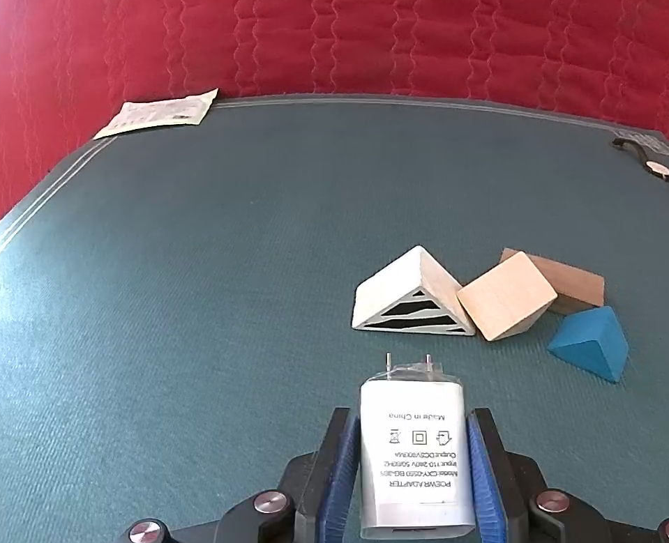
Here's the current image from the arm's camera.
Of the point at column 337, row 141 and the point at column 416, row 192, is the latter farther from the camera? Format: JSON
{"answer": false}
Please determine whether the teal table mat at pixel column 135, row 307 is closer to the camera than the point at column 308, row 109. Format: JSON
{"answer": true}
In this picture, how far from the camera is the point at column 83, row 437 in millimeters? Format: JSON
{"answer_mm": 153}
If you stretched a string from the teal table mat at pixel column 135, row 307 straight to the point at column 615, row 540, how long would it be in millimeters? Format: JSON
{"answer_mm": 230}
